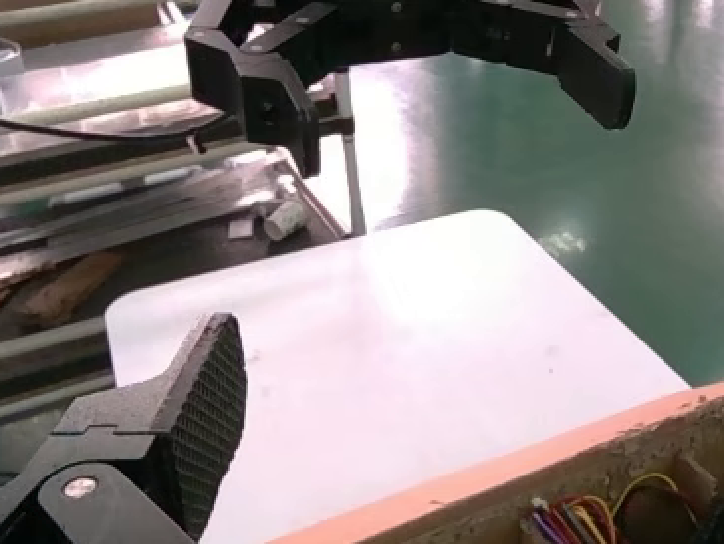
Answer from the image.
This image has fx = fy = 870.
Between the spot at pixel 409,513 and the spot at pixel 12,342, the one closer to the camera is the spot at pixel 409,513.
As the crow flies, the spot at pixel 504,493 to the spot at pixel 409,513 is 0.049 m.
In the real scene, the spot at pixel 643,527 and the spot at pixel 623,505 are separated by 0.017 m, point to point.
The z-distance from the camera to the spot at pixel 457,515 is 0.423 m.
As far as I can tell, the spot at pixel 623,505 is 0.451 m from the camera.
The spot at pixel 457,515 lies at a distance from the spot at pixel 12,342 of about 1.197 m.
